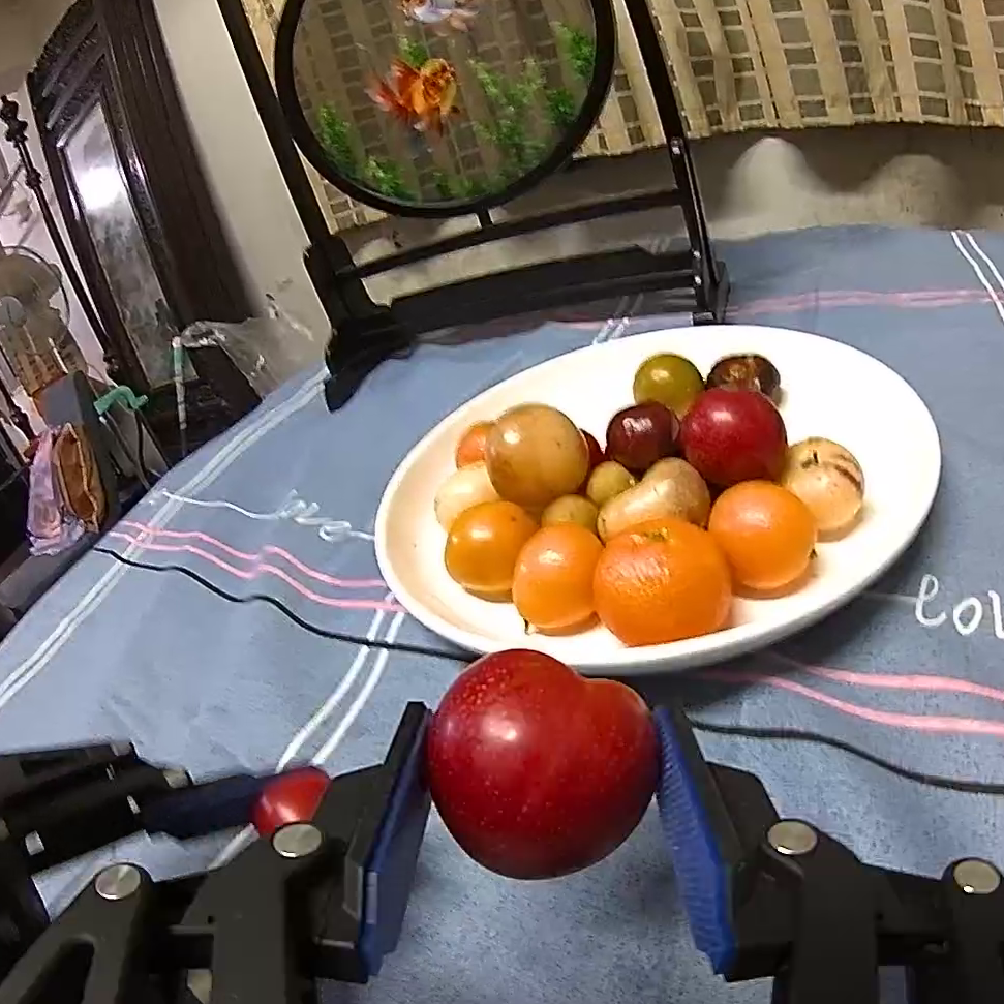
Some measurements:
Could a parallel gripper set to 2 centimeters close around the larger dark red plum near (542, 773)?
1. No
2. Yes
1
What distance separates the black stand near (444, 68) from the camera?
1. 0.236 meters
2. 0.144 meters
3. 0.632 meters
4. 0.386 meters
4
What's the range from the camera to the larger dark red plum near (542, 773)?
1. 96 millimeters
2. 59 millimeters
1
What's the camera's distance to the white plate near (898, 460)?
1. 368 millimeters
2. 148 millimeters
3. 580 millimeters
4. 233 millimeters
4
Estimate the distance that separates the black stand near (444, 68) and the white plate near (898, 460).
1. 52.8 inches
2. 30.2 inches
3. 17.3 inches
3
